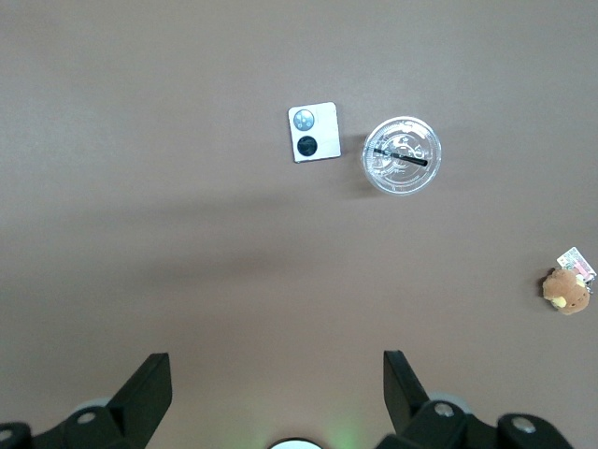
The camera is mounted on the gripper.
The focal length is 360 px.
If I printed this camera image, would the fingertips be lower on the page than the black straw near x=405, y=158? Yes.
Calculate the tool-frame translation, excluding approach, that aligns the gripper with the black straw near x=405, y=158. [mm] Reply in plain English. For the TCP to aim directly at the black straw near x=405, y=158, the required in-plane correction is 142 mm to the right and 110 mm up.
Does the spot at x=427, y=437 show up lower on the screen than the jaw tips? Yes.
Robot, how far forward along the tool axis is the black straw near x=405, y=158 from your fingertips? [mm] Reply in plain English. Ignoring sideways offset, the black straw near x=405, y=158 is ahead of the fingertips along the gripper's pointing direction by 298 mm.
